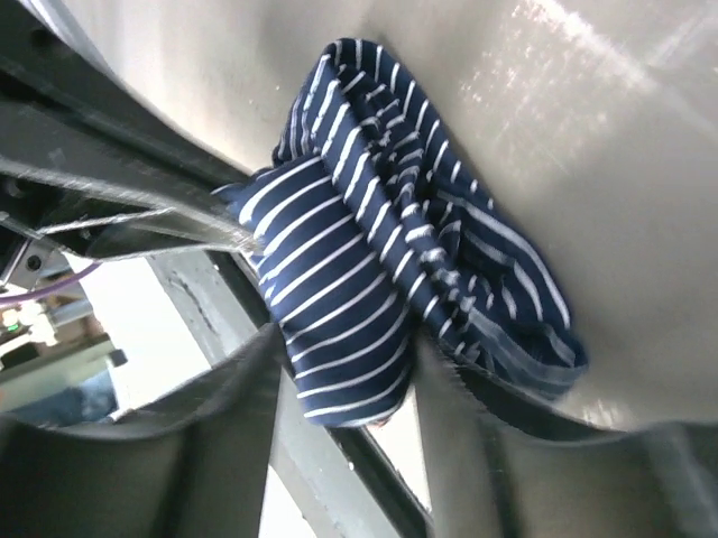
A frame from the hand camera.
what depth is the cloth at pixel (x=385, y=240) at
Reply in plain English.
Approximately 11.9 centimetres.
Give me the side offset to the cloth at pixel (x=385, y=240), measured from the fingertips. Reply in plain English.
Estimate: 1.1 centimetres to the right.
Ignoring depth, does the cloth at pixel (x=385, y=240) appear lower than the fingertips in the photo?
No.
